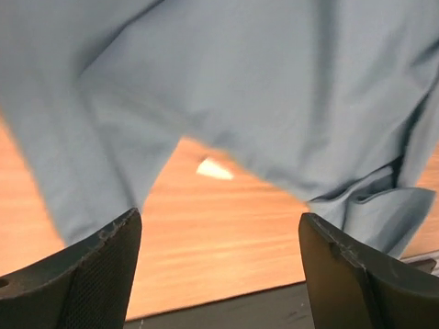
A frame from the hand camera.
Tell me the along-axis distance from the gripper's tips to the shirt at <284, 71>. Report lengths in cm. 14.4
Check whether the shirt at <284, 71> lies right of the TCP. yes
